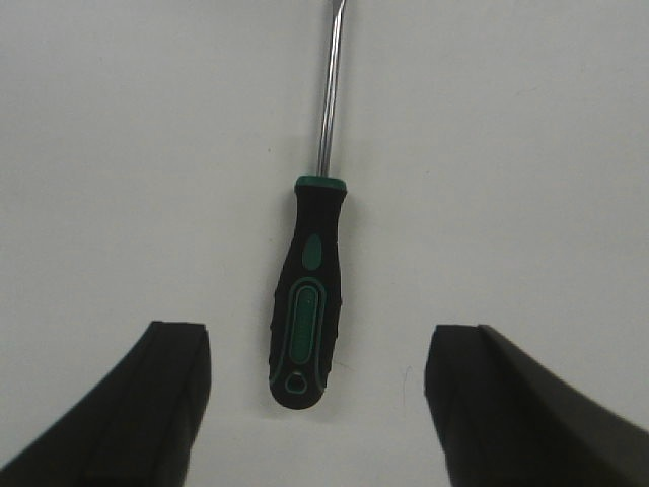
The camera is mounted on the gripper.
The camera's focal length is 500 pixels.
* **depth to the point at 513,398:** 0.088 m
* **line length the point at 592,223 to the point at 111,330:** 0.254 m
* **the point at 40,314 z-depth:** 0.259 m
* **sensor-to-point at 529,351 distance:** 0.260 m
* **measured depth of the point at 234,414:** 0.258 m
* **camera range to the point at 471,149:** 0.262 m
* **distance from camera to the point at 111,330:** 0.259 m
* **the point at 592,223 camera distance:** 0.261 m
